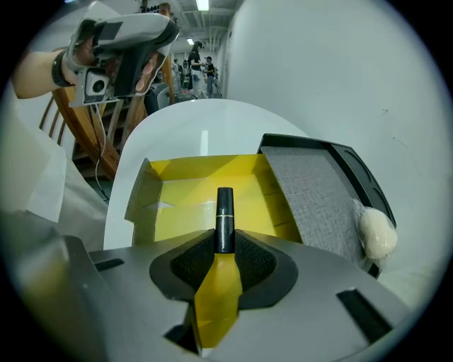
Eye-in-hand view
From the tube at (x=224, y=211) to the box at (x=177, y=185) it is 84 mm.
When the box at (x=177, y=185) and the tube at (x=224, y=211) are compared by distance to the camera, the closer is the tube.
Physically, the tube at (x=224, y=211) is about 78 mm in length.
